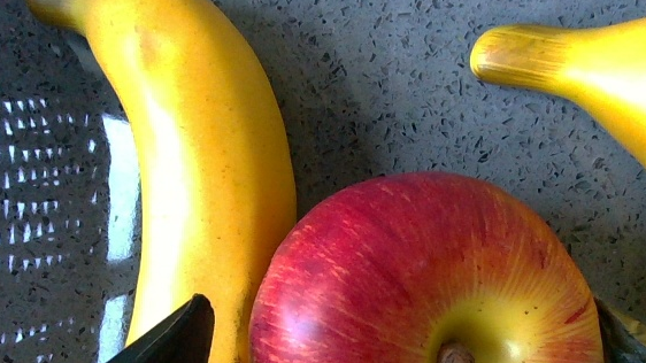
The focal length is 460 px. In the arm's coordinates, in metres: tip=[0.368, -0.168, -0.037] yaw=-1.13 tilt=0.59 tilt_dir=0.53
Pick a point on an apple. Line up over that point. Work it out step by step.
Apple: pixel (366, 279)
Where the gripper would land: (393, 311)
Error right in the image ≈ -0.006 m
Error up in the image ≈ 0.008 m
Image right, in the arm's axes = (cos(yaw), sin(yaw)) = (cos(-1.13), sin(-1.13)) = (0.427, -0.904)
Image up, in the arm's axes = (-sin(yaw), cos(yaw)) = (0.904, 0.427)
Move = error right × image right + error up × image up = -0.006 × (0.427, -0.904) + 0.008 × (0.904, 0.427) = (0.005, 0.009) m
New position = tip + move = (0.368, -0.168) + (0.005, 0.009) = (0.373, -0.159) m
Length of the move = √(0.005² + 0.009²) = 0.010 m
Lined up to begin with (within 0.02 m)? 0.010 < 0.02, so yes
